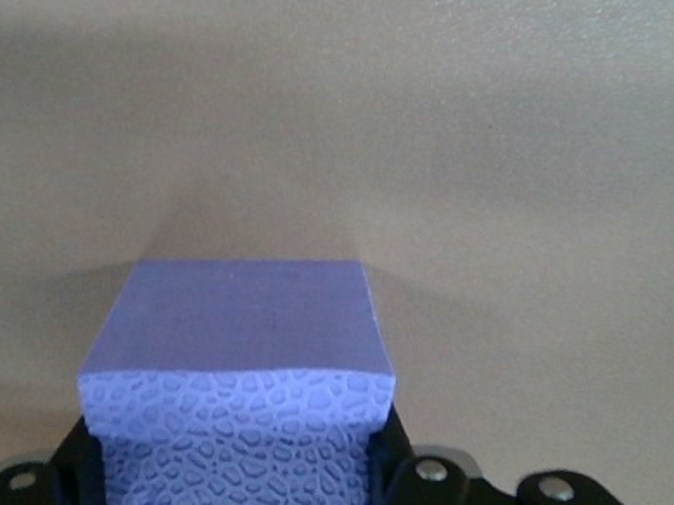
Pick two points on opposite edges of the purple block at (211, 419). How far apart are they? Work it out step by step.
Real size ≈ 5.7 cm
Opposite edges: (85, 419), (384, 419)
Apparent size = 384 - 85 = 299 px
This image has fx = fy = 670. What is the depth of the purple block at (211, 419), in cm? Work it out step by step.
Depth = focal length * real size / apparent size = 670 * 5.7 / 299 = 12.8 cm
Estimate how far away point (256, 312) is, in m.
0.146
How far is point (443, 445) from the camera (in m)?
0.190
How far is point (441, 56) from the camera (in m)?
0.167
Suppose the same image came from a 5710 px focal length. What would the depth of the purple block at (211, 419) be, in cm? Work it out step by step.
Depth = focal length * real size / apparent size = 5710 * 5.7 / 299 = 108.9 cm
